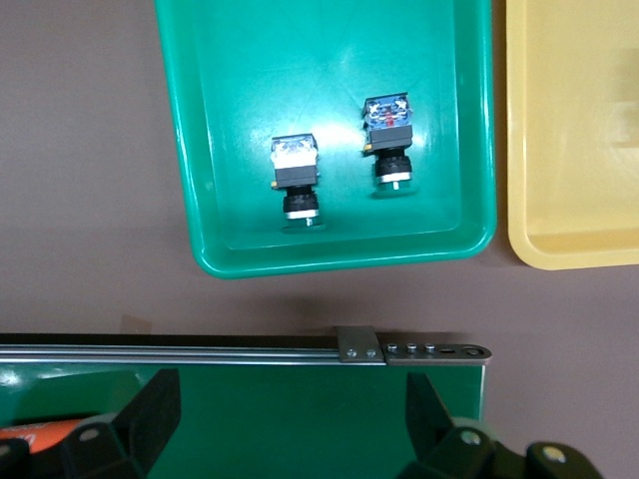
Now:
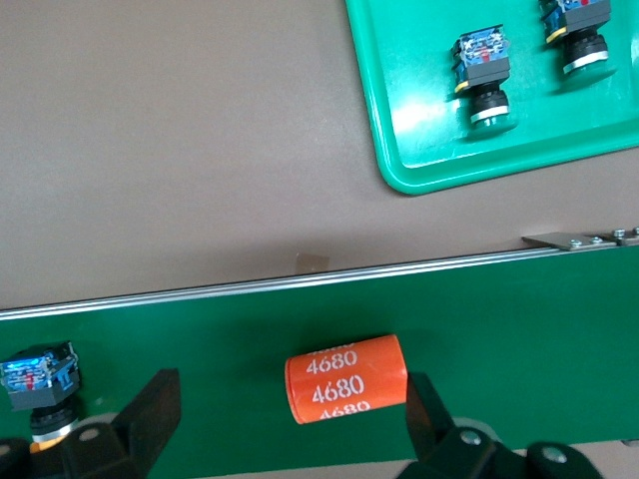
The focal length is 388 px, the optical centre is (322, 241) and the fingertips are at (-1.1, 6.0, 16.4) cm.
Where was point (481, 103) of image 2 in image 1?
[291, 204]
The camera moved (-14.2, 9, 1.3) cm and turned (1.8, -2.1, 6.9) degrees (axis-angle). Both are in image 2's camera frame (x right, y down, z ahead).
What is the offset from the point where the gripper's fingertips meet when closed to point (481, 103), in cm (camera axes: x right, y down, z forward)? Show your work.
Match in image 1: (291, 204)
Lens distortion: small
Without the rotation = (291, 204) rotated by (-1.8, 2.1, -6.9) degrees = (302, 219)
Shift in x = 302 - 481 = -179 px
Pixels from centre = 302 - 322 = -20 px
Depth = (focal length × move right - pixels from centre × move ahead) / shift = (388 × (-14.2) - (-20) × 1.3) / (-179) = (-5509.6 - (-26)) / (-179) = -5483.6 / (-179) = 30.6 cm
Right of the camera ≈ 12.7 cm
Down from the camera ≈ -11.0 cm
From the fingertips = (right, down, depth) - fingertips = (12.7, -11.0, 30.6) - (-1.1, 6.0, 16.4) = (13.8, -17.0, 14.2) cm
Between the fingers? no
